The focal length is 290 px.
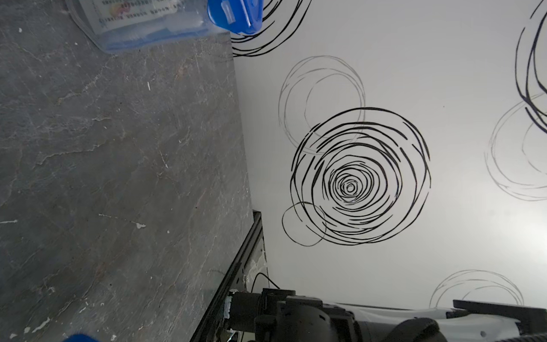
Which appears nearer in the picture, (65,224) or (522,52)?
(65,224)

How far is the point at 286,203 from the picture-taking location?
2.486 feet

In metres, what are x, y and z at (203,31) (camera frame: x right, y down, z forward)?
(-0.060, -0.106, 0.239)

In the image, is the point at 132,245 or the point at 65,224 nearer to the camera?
the point at 65,224

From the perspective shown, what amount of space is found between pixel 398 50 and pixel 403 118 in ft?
0.422

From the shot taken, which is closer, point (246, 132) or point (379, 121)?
point (379, 121)

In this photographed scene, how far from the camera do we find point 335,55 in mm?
655

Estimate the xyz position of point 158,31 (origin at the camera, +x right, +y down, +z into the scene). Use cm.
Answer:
(-9.7, -10.7, 23.7)

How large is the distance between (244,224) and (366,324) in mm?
430

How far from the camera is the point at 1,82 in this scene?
168 mm

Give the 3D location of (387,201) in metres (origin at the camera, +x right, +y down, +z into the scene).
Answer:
(0.263, 0.072, 0.716)

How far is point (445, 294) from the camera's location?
0.753 metres

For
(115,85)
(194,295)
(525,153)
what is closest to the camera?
(115,85)

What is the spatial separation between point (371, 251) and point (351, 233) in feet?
0.217

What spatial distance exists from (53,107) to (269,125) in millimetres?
532

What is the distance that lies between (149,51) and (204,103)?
0.494ft

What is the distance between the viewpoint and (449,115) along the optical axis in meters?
0.652

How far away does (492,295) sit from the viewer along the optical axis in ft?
2.405

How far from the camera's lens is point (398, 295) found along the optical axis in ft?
2.550

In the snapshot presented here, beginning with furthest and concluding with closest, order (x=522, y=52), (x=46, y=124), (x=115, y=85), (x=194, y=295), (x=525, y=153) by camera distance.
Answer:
(x=525, y=153) > (x=522, y=52) > (x=194, y=295) > (x=115, y=85) > (x=46, y=124)

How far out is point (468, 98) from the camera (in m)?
0.640

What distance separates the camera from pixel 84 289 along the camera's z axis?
21.5 centimetres

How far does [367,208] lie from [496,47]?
37.3cm
